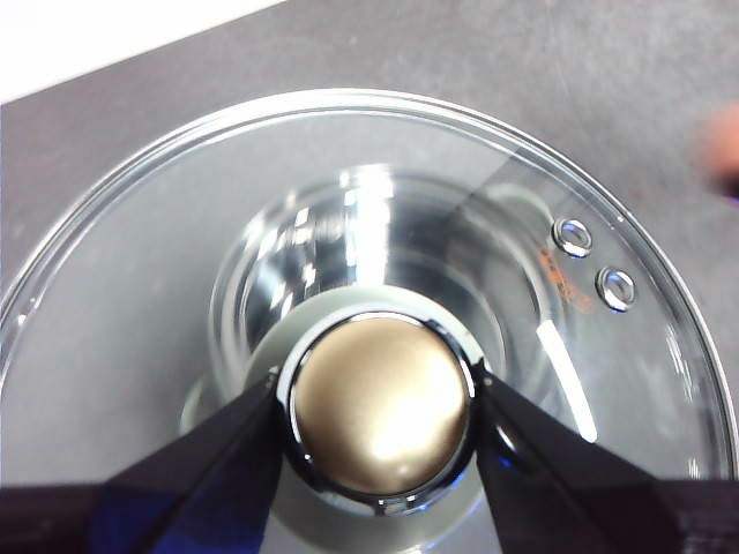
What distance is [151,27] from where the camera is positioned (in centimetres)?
64.2

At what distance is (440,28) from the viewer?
0.74 metres

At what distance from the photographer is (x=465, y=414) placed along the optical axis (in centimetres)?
10.8

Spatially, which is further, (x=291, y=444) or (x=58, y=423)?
(x=58, y=423)

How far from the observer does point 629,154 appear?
62.1 centimetres

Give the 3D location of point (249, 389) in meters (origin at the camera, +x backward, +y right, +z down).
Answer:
(-0.114, -0.028, 0.024)

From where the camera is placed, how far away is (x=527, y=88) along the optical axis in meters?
0.68

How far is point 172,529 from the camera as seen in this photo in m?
0.07

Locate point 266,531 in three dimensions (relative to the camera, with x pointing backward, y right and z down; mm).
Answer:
(-121, -26, 58)

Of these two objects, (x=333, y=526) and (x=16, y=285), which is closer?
(x=333, y=526)

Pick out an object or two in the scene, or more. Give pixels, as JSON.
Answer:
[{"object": "lid", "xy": [174, 289]}]

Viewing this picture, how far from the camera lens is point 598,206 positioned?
198 mm

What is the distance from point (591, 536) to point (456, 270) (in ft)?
0.48

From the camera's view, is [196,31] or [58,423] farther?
[196,31]

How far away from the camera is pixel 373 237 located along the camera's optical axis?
209 millimetres

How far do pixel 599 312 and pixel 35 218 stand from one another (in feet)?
1.84

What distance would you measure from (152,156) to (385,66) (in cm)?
56.9

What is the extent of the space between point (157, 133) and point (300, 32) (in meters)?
0.25
